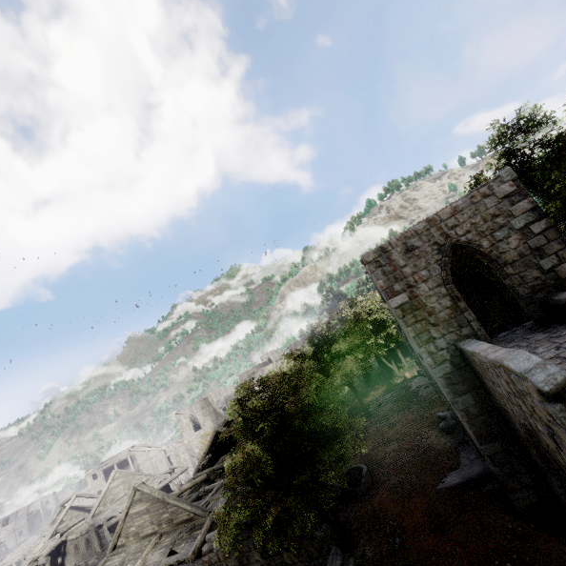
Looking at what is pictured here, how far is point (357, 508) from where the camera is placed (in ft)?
45.4

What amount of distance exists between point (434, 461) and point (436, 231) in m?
10.8

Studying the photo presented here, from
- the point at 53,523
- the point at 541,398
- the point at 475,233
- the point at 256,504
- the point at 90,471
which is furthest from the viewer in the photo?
the point at 90,471

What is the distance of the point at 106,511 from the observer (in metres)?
31.6

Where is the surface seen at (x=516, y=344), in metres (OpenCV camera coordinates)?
(7.52, 2.00, 10.01)

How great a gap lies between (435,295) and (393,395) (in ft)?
50.6

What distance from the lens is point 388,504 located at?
13.2 m

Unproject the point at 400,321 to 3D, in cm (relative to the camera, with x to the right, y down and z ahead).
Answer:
(502, 168, 1320)

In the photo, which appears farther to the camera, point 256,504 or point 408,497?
point 408,497

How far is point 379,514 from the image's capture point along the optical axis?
1290 cm

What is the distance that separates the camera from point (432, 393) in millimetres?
21625

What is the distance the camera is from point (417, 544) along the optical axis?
11045 mm

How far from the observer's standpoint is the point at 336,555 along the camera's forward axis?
979cm

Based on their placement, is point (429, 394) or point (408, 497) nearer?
point (408, 497)

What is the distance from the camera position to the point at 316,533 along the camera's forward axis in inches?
556

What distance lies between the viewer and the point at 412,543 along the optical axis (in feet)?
36.7

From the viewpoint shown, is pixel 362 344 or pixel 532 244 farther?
pixel 362 344

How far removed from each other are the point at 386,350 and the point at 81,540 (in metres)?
37.0

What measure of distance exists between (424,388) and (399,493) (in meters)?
10.9

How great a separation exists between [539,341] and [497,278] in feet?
15.8

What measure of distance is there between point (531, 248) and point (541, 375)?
7.24 meters

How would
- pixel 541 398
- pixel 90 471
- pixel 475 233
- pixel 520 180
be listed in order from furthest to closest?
pixel 90 471 → pixel 520 180 → pixel 475 233 → pixel 541 398

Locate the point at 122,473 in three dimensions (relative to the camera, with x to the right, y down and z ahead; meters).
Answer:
(-18.93, 22.41, 35.10)
